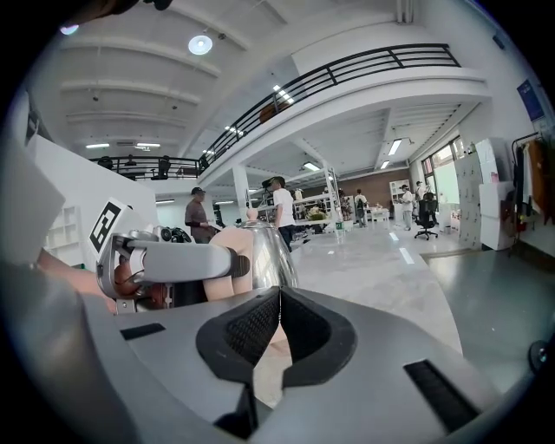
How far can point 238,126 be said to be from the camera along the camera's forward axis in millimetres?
3136

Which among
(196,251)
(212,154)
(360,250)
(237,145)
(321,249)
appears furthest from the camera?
(212,154)

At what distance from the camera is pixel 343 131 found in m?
2.511

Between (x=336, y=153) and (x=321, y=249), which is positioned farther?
(x=336, y=153)

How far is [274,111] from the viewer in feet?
7.683

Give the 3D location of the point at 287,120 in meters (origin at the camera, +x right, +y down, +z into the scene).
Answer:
(0.149, -1.825, 2.029)

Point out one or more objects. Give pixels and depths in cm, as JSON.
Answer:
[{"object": "polished steel kettle", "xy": [266, 245], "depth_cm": 20.2}]

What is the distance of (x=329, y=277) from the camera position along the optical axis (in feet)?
1.524

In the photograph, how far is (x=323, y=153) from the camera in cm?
372.4

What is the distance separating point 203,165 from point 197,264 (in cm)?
558.9

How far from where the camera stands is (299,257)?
0.765 m

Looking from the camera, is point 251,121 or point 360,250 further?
point 251,121

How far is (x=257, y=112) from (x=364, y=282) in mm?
3617

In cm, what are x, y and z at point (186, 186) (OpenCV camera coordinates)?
(-334.1, -129.5, 409.2)

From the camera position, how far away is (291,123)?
2.003 metres

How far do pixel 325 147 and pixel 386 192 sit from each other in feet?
10.668

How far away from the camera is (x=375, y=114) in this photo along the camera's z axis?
1.821 m

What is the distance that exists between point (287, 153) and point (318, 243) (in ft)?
10.304
